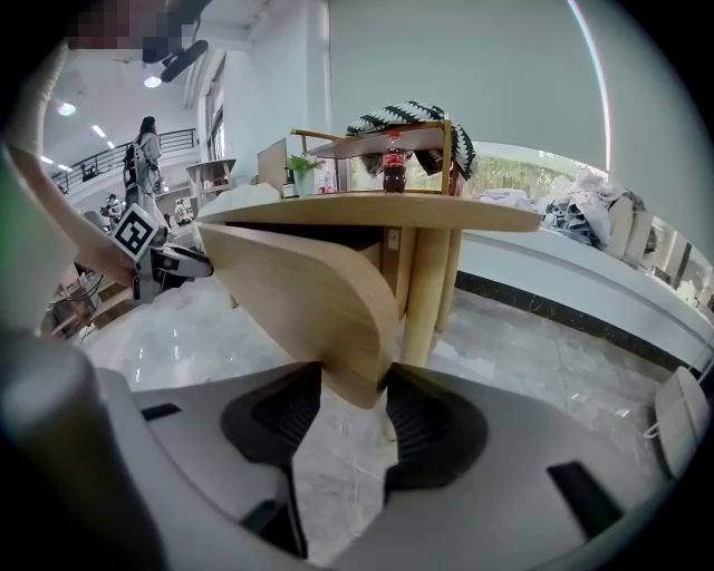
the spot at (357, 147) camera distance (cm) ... 62.5
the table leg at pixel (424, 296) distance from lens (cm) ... 17.1
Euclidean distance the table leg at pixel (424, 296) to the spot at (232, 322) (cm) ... 79.7
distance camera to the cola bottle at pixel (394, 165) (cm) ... 37.0
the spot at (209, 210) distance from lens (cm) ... 125.6
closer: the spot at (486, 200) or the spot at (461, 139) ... spot at (461, 139)
